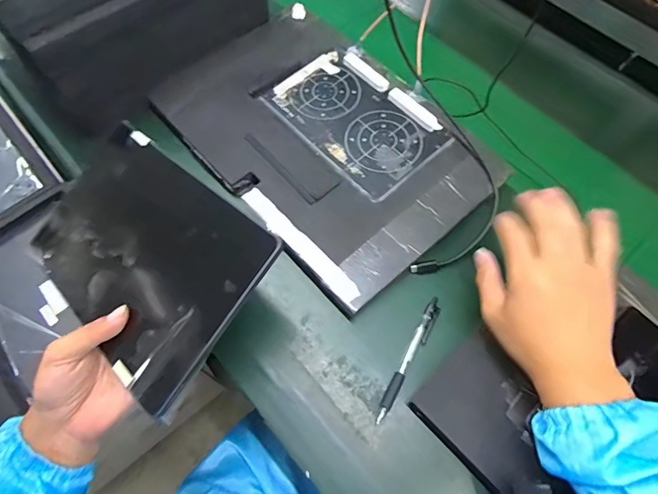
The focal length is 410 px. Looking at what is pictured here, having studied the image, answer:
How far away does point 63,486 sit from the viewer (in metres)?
0.338

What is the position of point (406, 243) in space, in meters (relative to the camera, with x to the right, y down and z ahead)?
(0.083, -0.004, 0.448)

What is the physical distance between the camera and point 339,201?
467mm

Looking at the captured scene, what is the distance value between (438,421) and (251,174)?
12.94 inches

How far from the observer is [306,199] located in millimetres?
468

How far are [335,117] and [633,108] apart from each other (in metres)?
0.476

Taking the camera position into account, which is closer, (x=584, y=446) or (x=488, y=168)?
(x=584, y=446)

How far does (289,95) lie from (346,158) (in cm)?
11.9

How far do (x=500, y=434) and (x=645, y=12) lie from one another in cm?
58.7

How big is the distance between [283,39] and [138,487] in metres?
0.939

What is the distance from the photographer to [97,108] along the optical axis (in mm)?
483

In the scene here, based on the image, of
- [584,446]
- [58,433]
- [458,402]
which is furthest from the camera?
[458,402]

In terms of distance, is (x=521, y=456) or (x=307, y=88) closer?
(x=521, y=456)

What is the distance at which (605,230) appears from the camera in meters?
0.362

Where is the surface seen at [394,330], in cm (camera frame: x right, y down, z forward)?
(6.9, 8.7, 43.8)

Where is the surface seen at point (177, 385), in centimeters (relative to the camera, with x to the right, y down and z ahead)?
(-11.3, 10.3, 30.7)

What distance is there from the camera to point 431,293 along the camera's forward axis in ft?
1.484

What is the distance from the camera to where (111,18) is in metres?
0.428

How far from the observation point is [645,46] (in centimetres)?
60.6

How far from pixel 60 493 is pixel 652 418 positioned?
1.482 feet

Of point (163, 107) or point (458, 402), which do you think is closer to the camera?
point (458, 402)

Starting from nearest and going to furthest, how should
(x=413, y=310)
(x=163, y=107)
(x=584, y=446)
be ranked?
(x=584, y=446), (x=413, y=310), (x=163, y=107)

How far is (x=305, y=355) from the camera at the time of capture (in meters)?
0.421
